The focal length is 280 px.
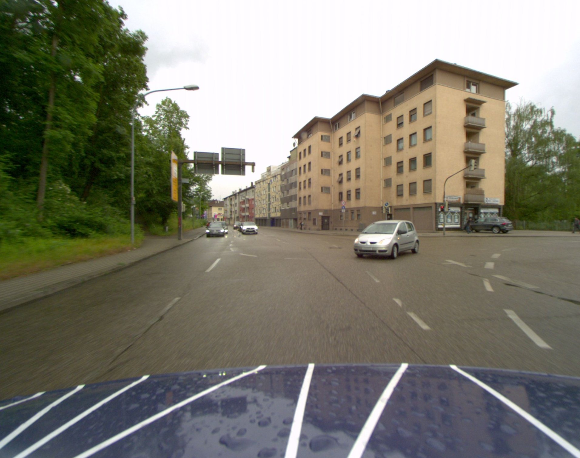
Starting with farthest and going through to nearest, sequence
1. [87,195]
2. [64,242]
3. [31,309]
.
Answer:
1. [87,195]
2. [64,242]
3. [31,309]

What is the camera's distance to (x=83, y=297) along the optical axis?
22.9 feet

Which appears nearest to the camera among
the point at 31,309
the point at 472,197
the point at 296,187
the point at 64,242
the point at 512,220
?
the point at 31,309

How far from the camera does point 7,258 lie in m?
9.84

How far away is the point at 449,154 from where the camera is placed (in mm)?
28166

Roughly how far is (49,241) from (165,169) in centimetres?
2636

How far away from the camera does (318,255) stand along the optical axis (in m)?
12.5

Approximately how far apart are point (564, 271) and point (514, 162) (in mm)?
36220

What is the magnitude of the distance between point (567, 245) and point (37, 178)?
3169 centimetres

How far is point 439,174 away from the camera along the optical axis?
27829 millimetres

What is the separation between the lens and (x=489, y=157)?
3006 centimetres

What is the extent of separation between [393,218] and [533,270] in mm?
26632

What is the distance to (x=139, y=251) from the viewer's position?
49.2 feet

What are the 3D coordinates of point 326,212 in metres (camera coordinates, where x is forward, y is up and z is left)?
(44.56, 2.75, -6.13)

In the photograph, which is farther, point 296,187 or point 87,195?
point 296,187

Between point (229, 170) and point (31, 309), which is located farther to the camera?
point (229, 170)

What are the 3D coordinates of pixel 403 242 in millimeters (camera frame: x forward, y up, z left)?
(11128, -538, -4743)

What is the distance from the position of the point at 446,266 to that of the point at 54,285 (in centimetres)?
1199

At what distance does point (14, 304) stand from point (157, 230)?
23.7 m

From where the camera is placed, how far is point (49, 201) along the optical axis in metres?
16.1

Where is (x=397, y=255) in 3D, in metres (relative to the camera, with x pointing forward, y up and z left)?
(10.63, -1.06, -4.28)

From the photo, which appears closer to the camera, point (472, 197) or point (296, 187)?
point (472, 197)

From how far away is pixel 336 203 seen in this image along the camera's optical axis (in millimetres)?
43870
